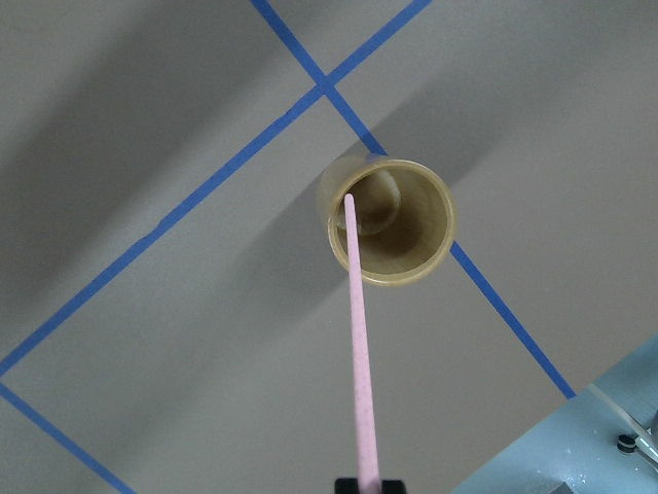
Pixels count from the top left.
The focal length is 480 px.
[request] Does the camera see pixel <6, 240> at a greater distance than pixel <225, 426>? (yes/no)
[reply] No.
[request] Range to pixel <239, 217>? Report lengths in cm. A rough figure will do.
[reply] 42 centimeters.
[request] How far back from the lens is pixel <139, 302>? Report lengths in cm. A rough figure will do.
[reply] 43 centimeters.
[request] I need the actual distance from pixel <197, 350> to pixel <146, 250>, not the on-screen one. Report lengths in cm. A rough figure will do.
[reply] 11 centimeters.
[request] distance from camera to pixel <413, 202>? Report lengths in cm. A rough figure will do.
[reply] 38 centimeters.
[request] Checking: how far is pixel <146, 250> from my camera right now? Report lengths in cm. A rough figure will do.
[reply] 42 centimeters.
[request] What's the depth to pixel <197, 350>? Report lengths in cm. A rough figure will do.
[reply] 45 centimeters.
